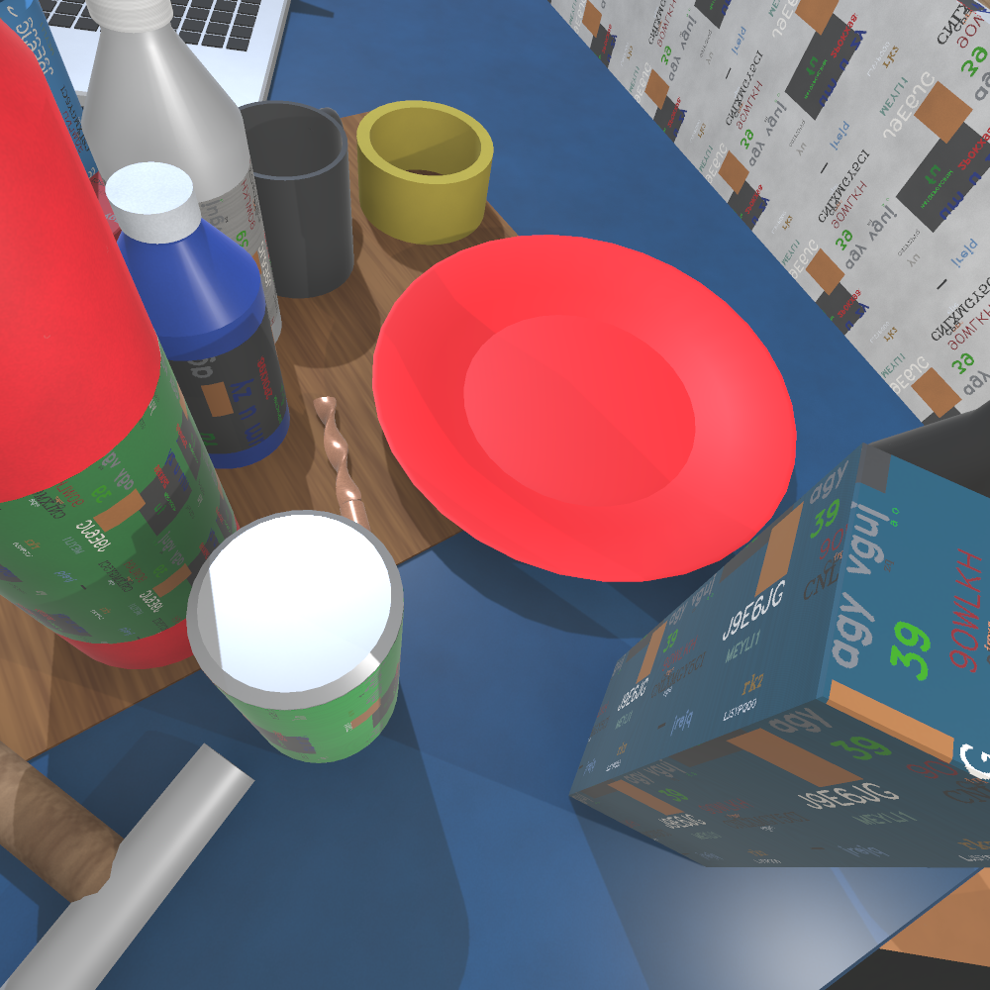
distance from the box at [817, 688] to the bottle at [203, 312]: 255 mm
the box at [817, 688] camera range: 128 mm
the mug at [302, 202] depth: 364 mm
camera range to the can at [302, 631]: 197 mm
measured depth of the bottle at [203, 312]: 266 mm
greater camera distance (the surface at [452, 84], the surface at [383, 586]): the surface at [452, 84]
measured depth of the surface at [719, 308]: 440 mm
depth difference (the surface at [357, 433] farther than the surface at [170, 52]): 116 mm
